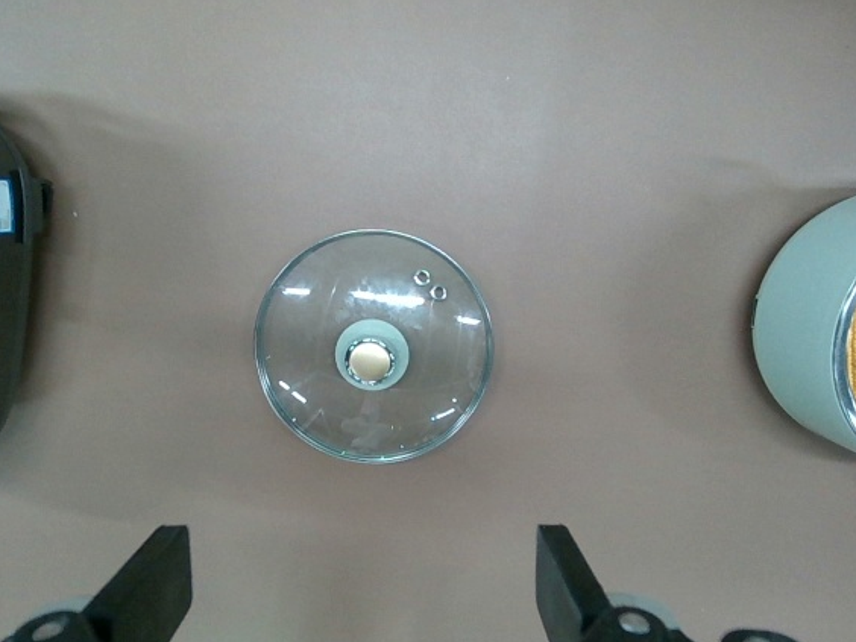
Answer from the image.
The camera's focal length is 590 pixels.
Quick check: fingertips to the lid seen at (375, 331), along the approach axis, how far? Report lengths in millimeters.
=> Approx. 393 millimeters.
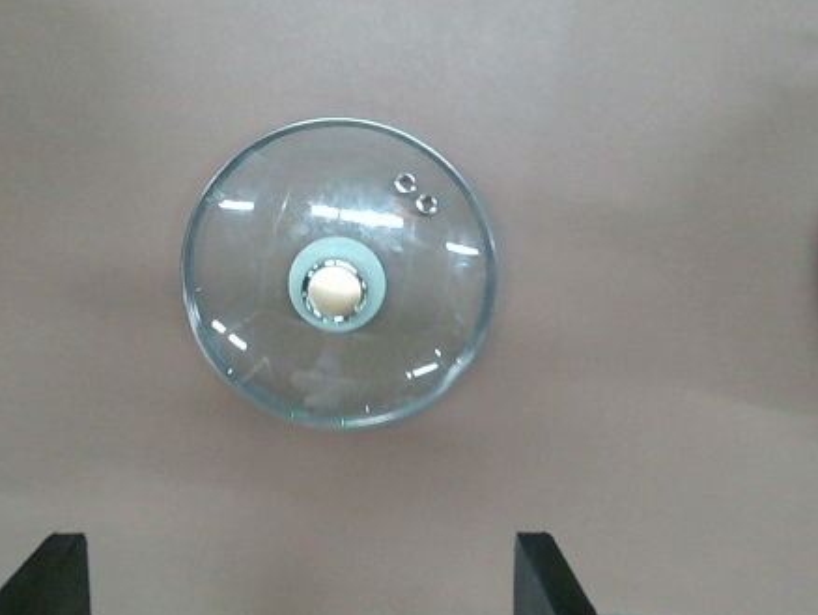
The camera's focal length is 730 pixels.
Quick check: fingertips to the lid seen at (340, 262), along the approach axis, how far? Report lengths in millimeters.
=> Approx. 349 millimeters.
